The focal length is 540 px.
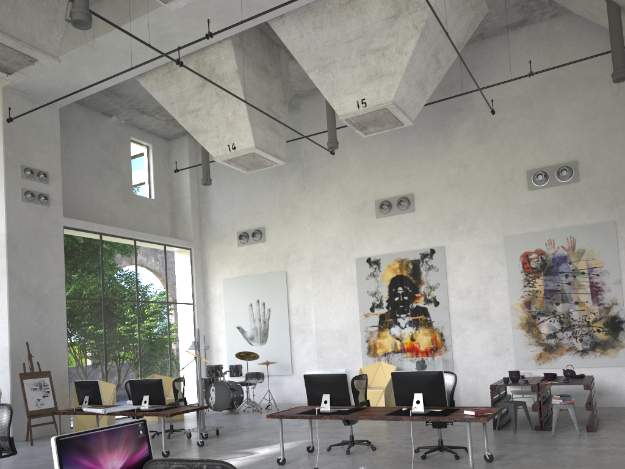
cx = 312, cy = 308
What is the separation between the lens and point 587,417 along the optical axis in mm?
10078

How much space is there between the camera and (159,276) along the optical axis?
147ft

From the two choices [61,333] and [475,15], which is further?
[61,333]

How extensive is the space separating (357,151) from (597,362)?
25.2ft

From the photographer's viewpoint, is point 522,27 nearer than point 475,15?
No

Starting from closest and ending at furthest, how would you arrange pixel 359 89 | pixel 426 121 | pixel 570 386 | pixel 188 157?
pixel 359 89 → pixel 570 386 → pixel 426 121 → pixel 188 157

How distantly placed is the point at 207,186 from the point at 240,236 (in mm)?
2255

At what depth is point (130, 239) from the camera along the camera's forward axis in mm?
14807

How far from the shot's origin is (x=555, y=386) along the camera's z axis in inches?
460

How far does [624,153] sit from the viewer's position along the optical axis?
36.6ft

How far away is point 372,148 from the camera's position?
13957mm

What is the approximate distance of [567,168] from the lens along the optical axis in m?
11.5

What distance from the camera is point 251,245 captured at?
16.4 metres

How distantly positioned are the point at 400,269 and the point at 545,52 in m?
5.79

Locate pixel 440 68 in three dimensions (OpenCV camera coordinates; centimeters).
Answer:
(245, -462, 1028)

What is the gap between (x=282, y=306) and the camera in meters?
15.7

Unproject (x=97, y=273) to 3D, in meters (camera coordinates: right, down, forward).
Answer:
(-13.79, -2.30, 34.36)

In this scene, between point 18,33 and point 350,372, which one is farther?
point 350,372

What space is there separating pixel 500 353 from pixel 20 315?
10775 millimetres

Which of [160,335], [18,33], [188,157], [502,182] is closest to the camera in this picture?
[18,33]

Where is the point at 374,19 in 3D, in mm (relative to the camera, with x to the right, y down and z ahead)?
(1088, -5088, 9416)

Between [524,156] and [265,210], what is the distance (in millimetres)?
7397

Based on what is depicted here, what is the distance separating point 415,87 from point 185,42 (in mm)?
4631
